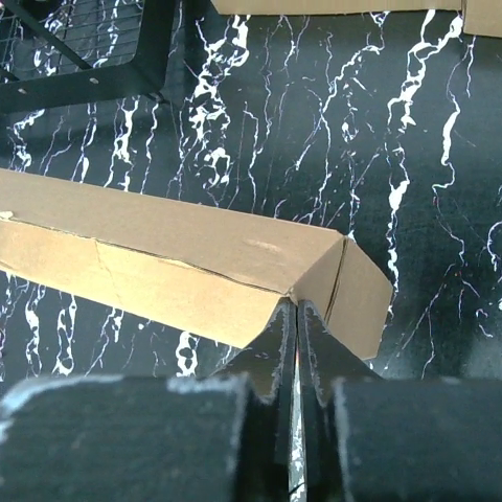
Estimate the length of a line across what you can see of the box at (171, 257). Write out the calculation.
True size ≈ 6.6 cm
Edges: (160, 321), (182, 202)
Size in pixels = √((182 − 160)² + (321 − 202)²) = 121 px
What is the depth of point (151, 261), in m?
0.195
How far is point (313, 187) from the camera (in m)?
0.387
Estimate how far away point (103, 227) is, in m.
0.204
